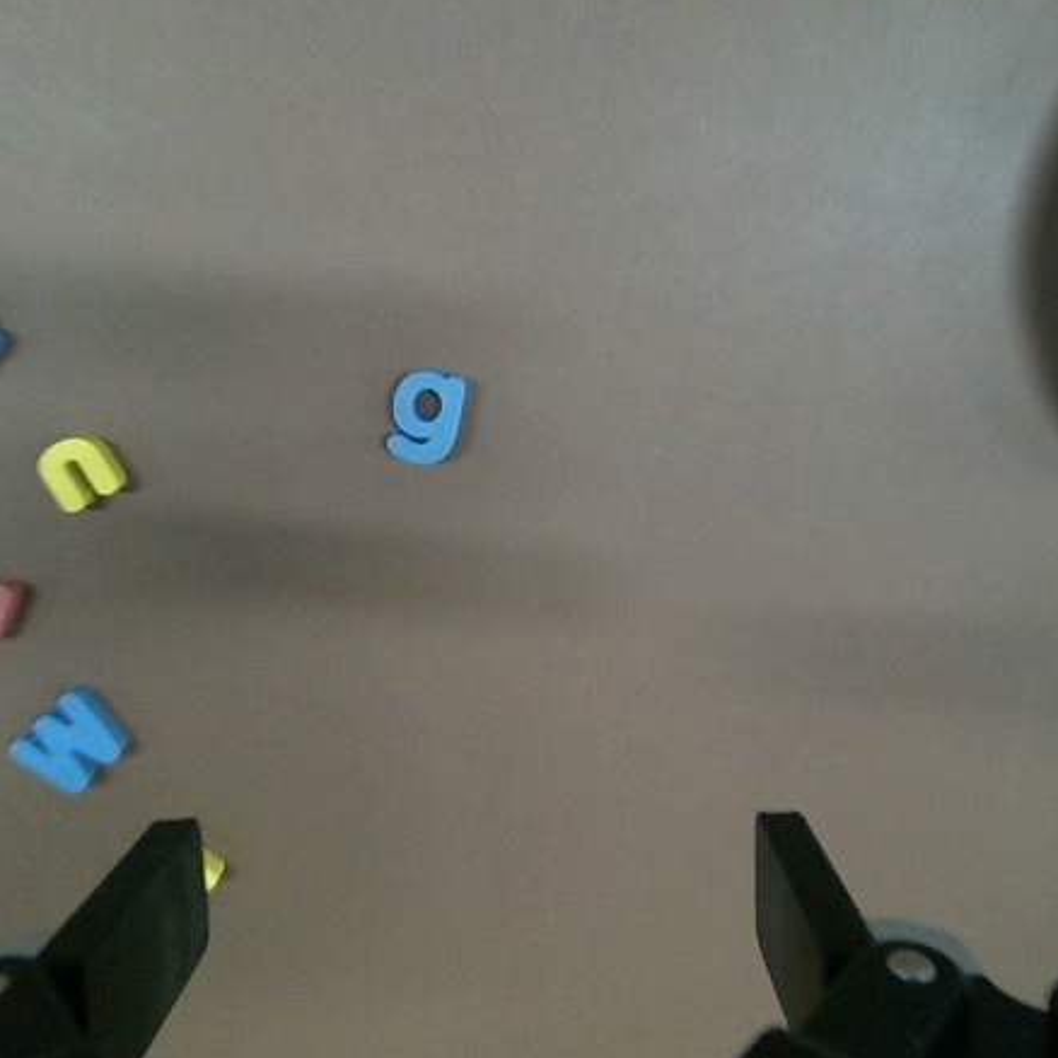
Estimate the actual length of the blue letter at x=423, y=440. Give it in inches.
1.3 in
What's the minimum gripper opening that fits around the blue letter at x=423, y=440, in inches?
0.9 in
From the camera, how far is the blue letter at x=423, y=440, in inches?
13.1 in
